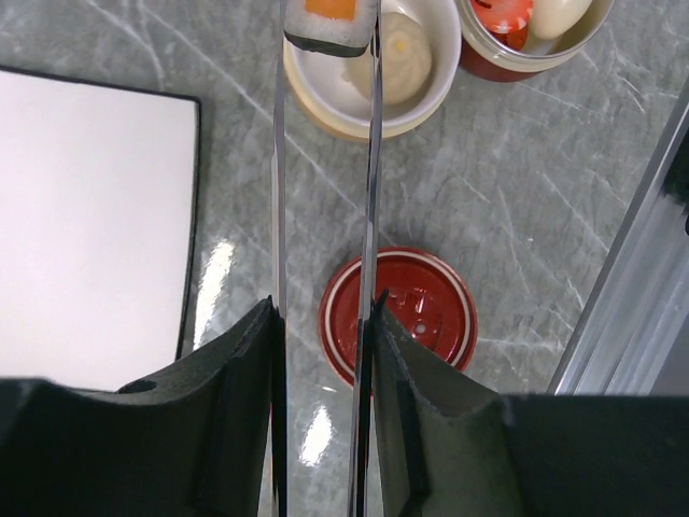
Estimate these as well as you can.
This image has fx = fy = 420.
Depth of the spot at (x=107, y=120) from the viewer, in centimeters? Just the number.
28.2

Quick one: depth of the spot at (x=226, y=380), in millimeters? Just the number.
81

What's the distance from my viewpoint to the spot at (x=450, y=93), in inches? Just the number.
12.8

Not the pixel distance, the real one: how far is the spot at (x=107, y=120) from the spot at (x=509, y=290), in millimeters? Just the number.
330

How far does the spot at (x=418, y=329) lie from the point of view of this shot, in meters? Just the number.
0.321

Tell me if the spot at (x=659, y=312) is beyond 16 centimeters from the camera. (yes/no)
yes

